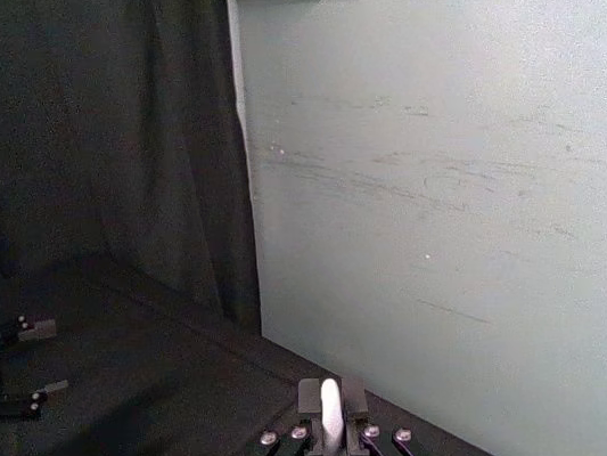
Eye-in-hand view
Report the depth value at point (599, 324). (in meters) 0.631 meters.
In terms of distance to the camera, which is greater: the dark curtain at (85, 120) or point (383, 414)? The dark curtain at (85, 120).
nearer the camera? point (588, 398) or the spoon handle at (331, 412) The spoon handle at (331, 412).
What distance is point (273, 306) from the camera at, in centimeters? 106.7 centimeters.
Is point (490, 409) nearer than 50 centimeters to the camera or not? No.
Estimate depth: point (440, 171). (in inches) 27.8 inches.
